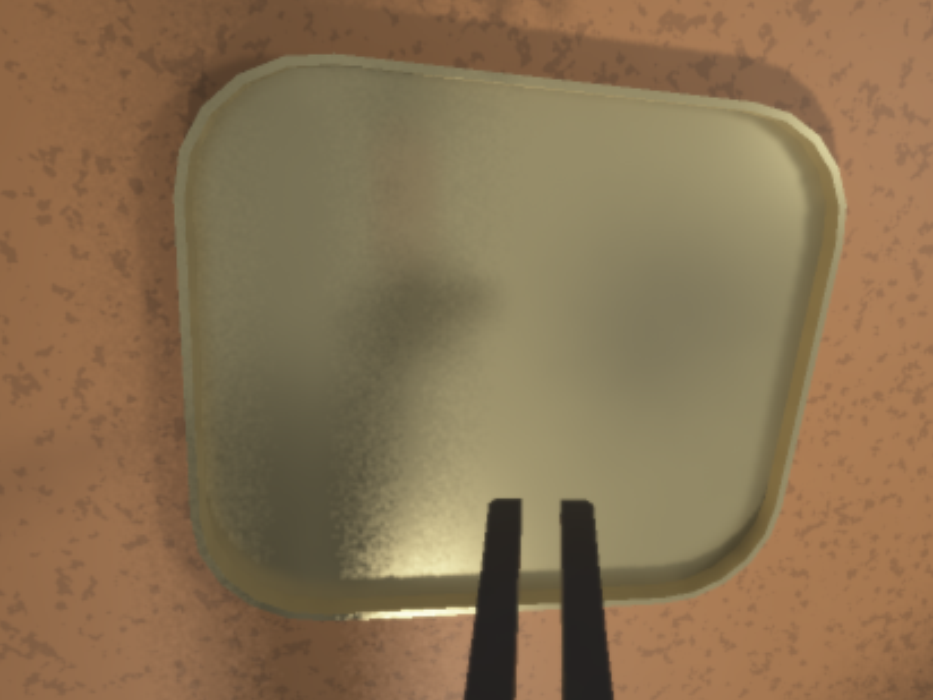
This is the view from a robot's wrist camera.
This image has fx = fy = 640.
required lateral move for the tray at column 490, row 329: Left.
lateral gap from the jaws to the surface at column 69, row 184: Left: 0.129 m.
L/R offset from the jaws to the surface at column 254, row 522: Left: 0.093 m.
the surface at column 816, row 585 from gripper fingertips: 0.188 m.
